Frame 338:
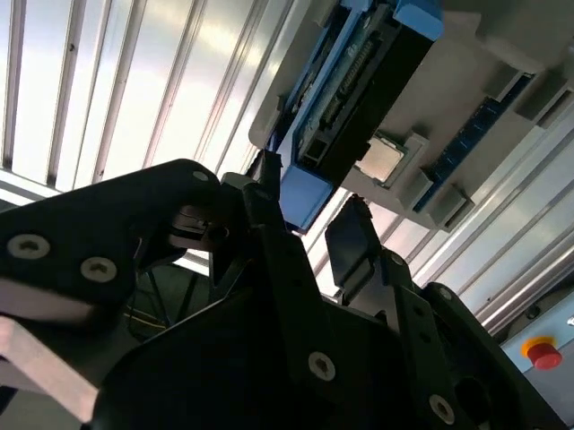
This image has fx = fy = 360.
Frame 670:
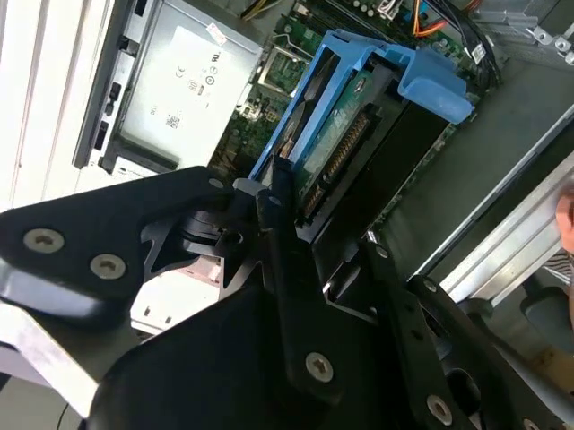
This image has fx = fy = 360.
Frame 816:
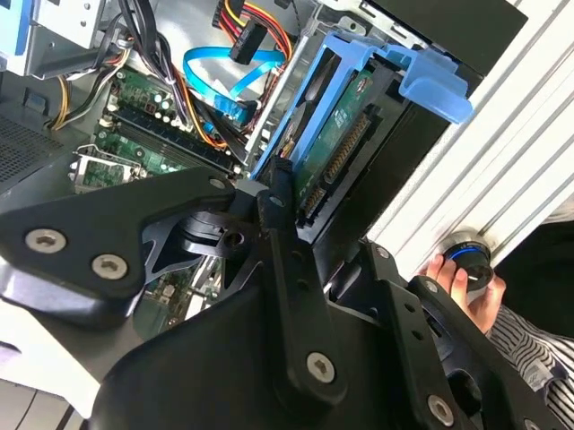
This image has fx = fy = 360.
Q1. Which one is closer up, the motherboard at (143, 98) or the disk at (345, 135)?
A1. The disk

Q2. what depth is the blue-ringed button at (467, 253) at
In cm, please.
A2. 44.9 centimetres

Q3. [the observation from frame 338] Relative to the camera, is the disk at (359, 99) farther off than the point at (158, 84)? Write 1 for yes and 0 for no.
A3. 0

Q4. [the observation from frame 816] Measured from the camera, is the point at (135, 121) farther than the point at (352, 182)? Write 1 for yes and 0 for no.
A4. 1

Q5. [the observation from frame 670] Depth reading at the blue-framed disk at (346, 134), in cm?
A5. 12.3 centimetres

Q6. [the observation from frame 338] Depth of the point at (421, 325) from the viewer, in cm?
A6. 8.8 centimetres

